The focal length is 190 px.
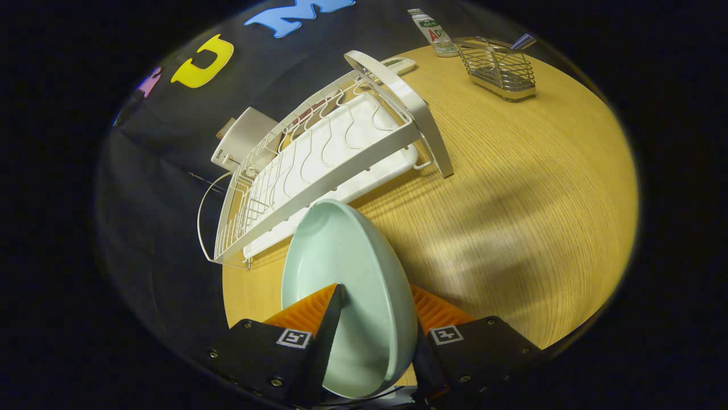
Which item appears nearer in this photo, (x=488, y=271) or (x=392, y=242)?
(x=488, y=271)

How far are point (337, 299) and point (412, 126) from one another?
5.57 inches

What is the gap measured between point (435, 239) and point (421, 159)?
0.10 m

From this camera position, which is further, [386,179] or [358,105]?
[358,105]

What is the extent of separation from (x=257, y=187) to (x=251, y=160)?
0.250 ft

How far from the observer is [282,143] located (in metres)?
0.44

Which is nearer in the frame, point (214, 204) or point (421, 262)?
point (421, 262)

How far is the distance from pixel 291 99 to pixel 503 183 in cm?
76.9

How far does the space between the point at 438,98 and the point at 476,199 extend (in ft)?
0.63

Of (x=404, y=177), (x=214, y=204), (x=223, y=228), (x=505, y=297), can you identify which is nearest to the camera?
(x=505, y=297)

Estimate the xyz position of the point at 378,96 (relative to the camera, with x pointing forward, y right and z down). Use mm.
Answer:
(278, 18, -242)

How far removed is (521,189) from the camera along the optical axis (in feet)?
0.36

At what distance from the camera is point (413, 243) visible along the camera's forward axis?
14.8cm

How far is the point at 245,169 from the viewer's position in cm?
36.5

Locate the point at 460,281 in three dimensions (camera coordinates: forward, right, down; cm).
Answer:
(11.2, 6.5, 5.6)

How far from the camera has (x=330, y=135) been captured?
0.967ft

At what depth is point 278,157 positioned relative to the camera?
0.37 metres

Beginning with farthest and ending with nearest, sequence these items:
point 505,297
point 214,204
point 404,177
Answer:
point 214,204
point 404,177
point 505,297

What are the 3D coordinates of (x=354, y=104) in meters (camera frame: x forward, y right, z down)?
(0.292, -0.027, -0.229)

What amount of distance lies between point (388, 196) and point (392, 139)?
0.09 meters

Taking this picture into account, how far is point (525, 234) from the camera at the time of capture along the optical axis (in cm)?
9.7

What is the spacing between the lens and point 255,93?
473 millimetres

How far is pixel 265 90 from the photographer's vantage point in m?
0.48
